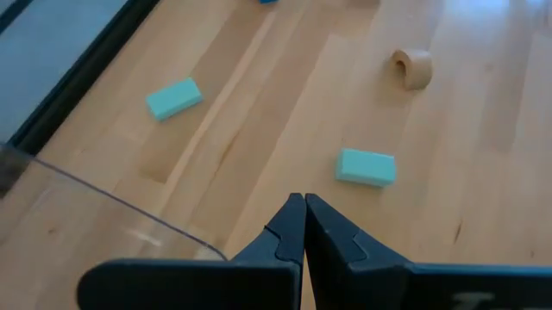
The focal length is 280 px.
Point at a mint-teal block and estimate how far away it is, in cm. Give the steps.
Location: (365, 167)
Endpoints: (337, 163), (395, 172)
Apparent size = √((395 − 337)² + (172 − 163)²) = 59 px
Real size ≈ 6.5 cm
Distance from the camera = focal length × real size / apparent size = 280 × 6.5 / 59 = 30.8 cm
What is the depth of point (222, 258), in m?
0.295
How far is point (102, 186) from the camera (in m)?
0.311
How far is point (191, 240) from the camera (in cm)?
29.9
